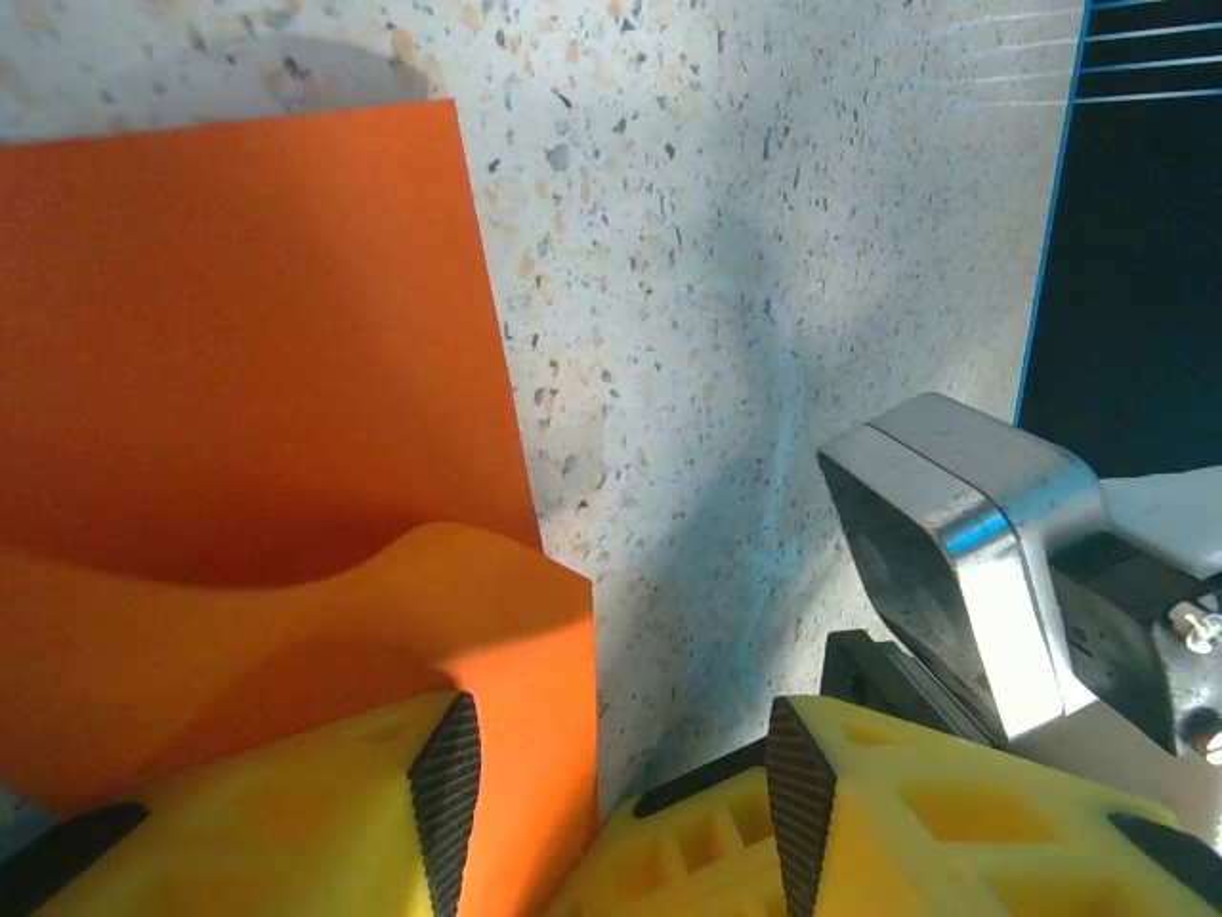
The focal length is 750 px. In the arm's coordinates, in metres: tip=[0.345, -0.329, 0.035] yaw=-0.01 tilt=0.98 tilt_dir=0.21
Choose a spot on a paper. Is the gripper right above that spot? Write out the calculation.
Paper: at (249, 381)
Spot straight below the gripper: (544, 696)
Error right in the picture ~ -0.031 m
Error up in the picture ~ 0.047 m
Picture right, in the arm's axes = (cos(yaw), sin(yaw)) = (cos(-0.01), sin(-0.01)) = (1.000, -0.010)
Picture up, in the arm's axes = (-sin(yaw), cos(yaw)) = (0.010, 1.000)
Move = error right * picture right + error up * picture up = -0.031 * (1.000, -0.010) + 0.047 * (0.010, 1.000) = (-0.031, 0.047) m
Goal = tip + move = (0.345, -0.329) + (-0.031, 0.047) = (0.314, -0.282) m
Distance to move = sqrt((-0.031)**2 + 0.047**2) = 0.056 m
Lined up (within 0.02 m)? 0.056 >= 0.02, so no
